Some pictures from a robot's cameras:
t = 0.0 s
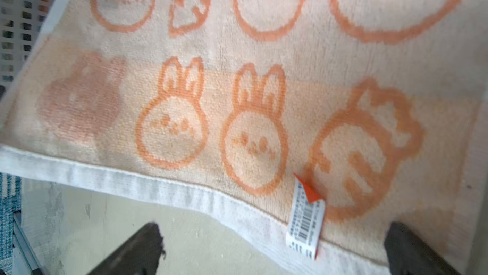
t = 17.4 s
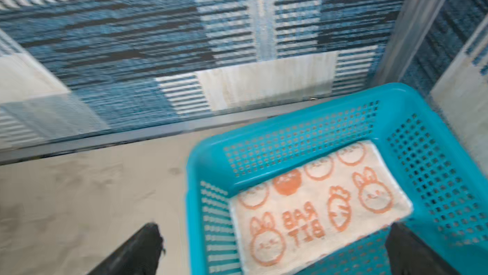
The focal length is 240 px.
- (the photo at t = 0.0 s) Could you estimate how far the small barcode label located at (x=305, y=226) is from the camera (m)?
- 0.118 meters
